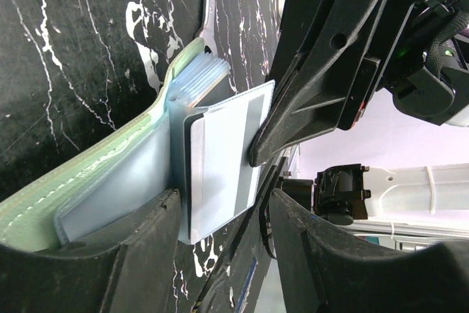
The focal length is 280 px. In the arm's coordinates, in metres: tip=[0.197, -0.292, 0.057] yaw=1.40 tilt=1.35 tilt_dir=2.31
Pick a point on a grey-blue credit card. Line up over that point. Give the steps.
Grey-blue credit card: pixel (221, 169)
Going straight down, the gripper lands at: (218, 192)
Offset right in the image ~ -0.004 m
Offset up in the image ~ 0.012 m
Image right, in the arm's axes = (cos(yaw), sin(yaw)) = (cos(1.40), sin(1.40)) = (0.170, 0.985)
Image up, in the arm's axes = (-sin(yaw), cos(yaw)) = (-0.985, 0.170)
Move = offset right * image right + offset up * image up = -0.004 * (0.170, 0.985) + 0.012 * (-0.985, 0.170) = (-0.013, -0.002) m
New position = tip + move = (0.197, -0.292) + (-0.013, -0.002) = (0.184, -0.294) m
Length of the move = sqrt((-0.013)**2 + (-0.002)**2) = 0.013 m
Lined up already (within 0.02 m)? 0.013 < 0.02, so yes
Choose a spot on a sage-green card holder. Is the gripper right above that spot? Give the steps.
Sage-green card holder: pixel (82, 189)
Going straight down, the gripper lands at: (218, 192)
Offset right in the image ~ -0.068 m
Offset up in the image ~ 0.008 m
Image right, in the arm's axes = (cos(yaw), sin(yaw)) = (cos(1.40), sin(1.40)) = (0.170, 0.985)
Image up, in the arm's axes = (-sin(yaw), cos(yaw)) = (-0.985, 0.170)
Move = offset right * image right + offset up * image up = -0.068 * (0.170, 0.985) + 0.008 * (-0.985, 0.170) = (-0.019, -0.066) m
New position = tip + move = (0.197, -0.292) + (-0.019, -0.066) = (0.178, -0.358) m
Length of the move = sqrt((-0.019)**2 + (-0.066)**2) = 0.069 m
Lined up (within 0.02 m)? 0.069 >= 0.02, so no
